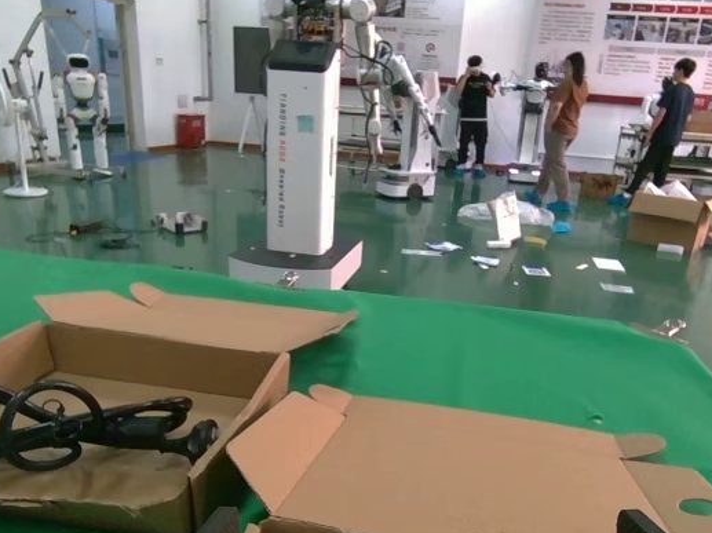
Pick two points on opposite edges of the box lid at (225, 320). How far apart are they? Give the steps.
Physical size ~ 30.8 cm
Endpoints: (38, 296), (328, 334)
Size in pixels = sqrt((328 - 38)**2 + (334 - 296)**2) = 292 px
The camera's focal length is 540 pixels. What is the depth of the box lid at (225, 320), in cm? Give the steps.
Depth = focal length * physical size / size in pixels = 540 * 30.8 / 292 = 57.0 cm
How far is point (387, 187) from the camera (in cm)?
548.1
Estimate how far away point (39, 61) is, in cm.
501.7
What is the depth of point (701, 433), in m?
0.504
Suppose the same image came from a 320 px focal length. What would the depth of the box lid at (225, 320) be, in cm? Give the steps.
Depth = focal length * physical size / size in pixels = 320 * 30.8 / 292 = 33.8 cm
